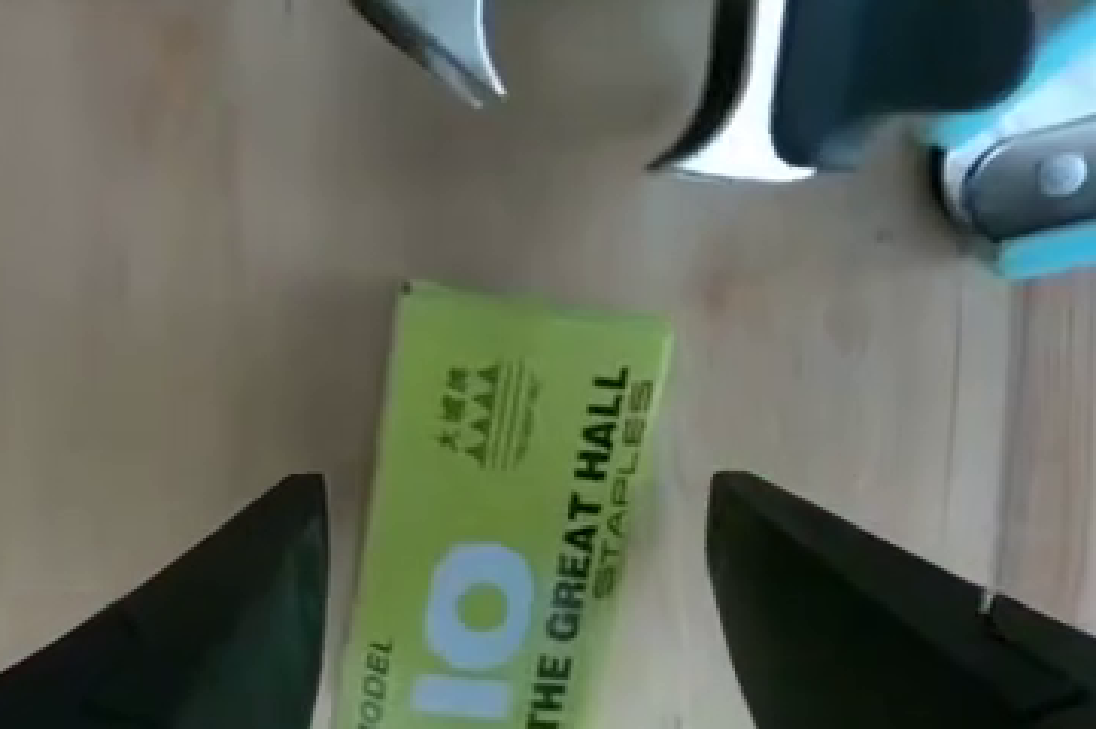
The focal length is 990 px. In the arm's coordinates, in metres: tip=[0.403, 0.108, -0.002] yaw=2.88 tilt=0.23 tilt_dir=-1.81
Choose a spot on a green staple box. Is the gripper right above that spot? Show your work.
Green staple box: at (499, 581)
Spot straight below the gripper: (544, 531)
Offset right in the image ~ -0.005 m
Offset up in the image ~ -0.002 m
Image right, in the arm's axes = (cos(yaw), sin(yaw)) = (cos(2.88), sin(2.88)) = (-0.966, 0.259)
Image up, in the arm's axes = (-sin(yaw), cos(yaw)) = (-0.259, -0.966)
Move = offset right * image right + offset up * image up = -0.005 * (-0.966, 0.259) + (-0.002) * (-0.259, -0.966) = (0.005, 0.001) m
New position = tip + move = (0.403, 0.108) + (0.005, 0.001) = (0.408, 0.109) m
Distance to move = sqrt(0.005**2 + 0.001**2) = 0.005 m
Lined up (within 0.02 m)? 0.005 < 0.02, so yes
